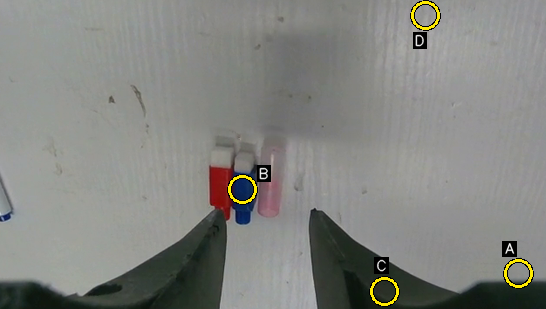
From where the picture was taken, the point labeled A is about 21cm away.
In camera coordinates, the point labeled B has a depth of 20cm.
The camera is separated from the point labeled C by 7cm.
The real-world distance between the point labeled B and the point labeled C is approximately 14cm.
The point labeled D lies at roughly 17cm from the camera.
